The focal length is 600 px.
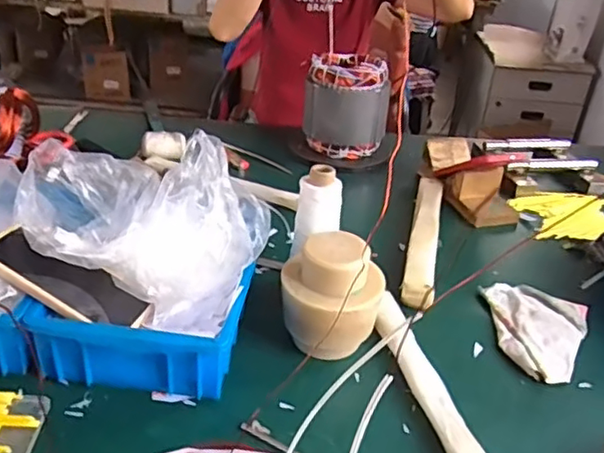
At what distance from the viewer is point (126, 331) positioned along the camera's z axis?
589 millimetres

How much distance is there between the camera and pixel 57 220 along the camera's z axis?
2.349 feet

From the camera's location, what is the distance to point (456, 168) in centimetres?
101.9

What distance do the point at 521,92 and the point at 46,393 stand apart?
8.152 ft

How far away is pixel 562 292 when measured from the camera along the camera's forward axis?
830 millimetres

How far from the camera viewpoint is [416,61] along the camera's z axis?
2.59m

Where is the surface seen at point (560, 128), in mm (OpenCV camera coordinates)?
(1164, -440, 2708)

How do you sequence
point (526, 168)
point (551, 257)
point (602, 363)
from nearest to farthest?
point (602, 363) → point (551, 257) → point (526, 168)

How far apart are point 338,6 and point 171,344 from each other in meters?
1.06

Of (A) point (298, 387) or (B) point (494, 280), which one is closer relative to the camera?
(A) point (298, 387)

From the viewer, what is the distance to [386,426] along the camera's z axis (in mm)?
604

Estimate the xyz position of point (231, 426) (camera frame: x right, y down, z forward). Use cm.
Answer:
(-6.9, 19.6, 59.0)

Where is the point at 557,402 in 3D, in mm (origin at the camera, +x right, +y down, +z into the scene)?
(275, 190, 649)

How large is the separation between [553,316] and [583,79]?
87.14 inches

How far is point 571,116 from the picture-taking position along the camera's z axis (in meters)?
2.69

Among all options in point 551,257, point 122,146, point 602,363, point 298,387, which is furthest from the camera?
point 122,146

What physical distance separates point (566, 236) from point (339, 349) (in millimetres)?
503

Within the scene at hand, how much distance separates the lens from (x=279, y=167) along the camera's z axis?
3.656ft

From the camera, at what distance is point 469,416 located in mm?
620

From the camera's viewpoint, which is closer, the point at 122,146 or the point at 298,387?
the point at 298,387

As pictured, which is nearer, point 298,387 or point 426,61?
point 298,387

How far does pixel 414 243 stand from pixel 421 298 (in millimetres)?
121

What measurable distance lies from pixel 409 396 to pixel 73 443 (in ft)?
1.11
